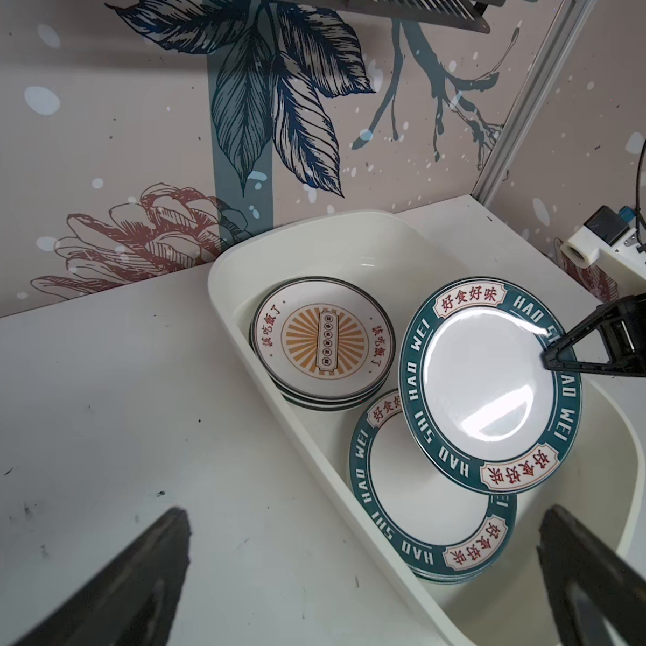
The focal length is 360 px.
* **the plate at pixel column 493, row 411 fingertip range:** 10.6 inches.
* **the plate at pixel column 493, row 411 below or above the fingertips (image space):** Above.
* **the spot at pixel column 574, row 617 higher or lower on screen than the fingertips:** Lower.
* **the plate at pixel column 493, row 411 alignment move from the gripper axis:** 4.8 inches right and 5.4 inches down.
